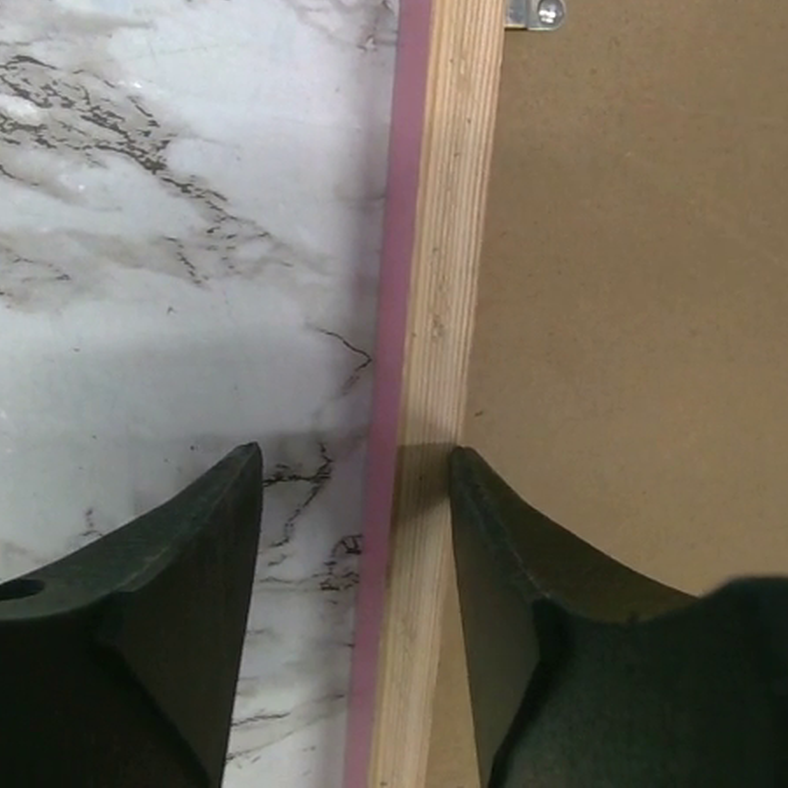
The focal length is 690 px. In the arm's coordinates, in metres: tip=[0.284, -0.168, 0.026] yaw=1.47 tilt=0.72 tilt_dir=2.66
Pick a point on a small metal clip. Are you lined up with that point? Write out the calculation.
Small metal clip: pixel (529, 9)
Where the gripper would land if lowered vertically: (338, 442)
Gap right in the picture ≈ 0.040 m
Gap up in the picture ≈ 0.094 m
Picture right, in the arm's axes = (cos(yaw), sin(yaw)) = (cos(1.47), sin(1.47)) = (0.101, 0.995)
Picture up, in the arm's axes = (-sin(yaw), cos(yaw)) = (-0.995, 0.101)
Move = gap right × picture right + gap up × picture up = 0.040 × (0.101, 0.995) + 0.094 × (-0.995, 0.101) = (-0.089, 0.049) m
Target = tip + move = (0.284, -0.168) + (-0.089, 0.049) = (0.195, -0.119) m
Length of the move = √((-0.089)² + 0.049²) = 0.102 m
Lined up (within 0.02 m)? 0.102 ≥ 0.02, so no
